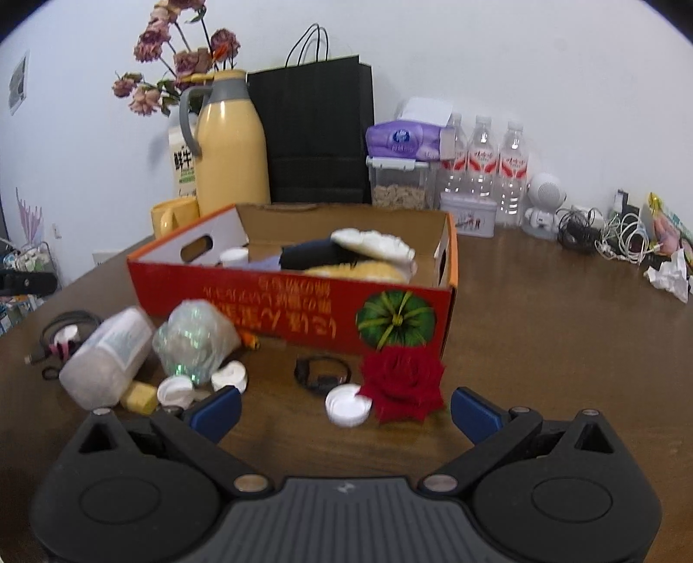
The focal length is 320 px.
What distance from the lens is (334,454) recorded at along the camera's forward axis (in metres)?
0.18

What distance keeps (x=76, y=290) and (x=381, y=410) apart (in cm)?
52.8

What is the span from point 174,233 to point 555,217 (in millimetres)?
675

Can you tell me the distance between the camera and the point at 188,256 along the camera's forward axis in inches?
14.98

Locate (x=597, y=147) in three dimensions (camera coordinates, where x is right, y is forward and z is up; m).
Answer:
(0.534, 0.461, 0.350)

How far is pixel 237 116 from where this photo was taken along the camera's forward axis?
44.8cm

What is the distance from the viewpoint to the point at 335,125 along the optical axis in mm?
519

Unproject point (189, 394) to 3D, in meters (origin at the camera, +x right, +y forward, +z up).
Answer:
(-0.114, 0.209, -0.060)

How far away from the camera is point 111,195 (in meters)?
0.89

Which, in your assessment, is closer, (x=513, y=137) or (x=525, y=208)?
(x=513, y=137)

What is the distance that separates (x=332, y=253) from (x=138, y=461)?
0.798 ft

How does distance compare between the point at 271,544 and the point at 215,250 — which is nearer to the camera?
the point at 271,544

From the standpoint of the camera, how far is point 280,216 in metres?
0.46

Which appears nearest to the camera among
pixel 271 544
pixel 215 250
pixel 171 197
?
pixel 271 544

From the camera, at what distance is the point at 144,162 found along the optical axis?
790mm

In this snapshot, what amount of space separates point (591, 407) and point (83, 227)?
1649mm

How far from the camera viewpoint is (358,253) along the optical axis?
0.27 meters

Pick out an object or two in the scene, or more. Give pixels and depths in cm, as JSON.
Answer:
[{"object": "orange box", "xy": [303, 312], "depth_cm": 24.8}, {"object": "white cap", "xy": [348, 405], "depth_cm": 20.1}]
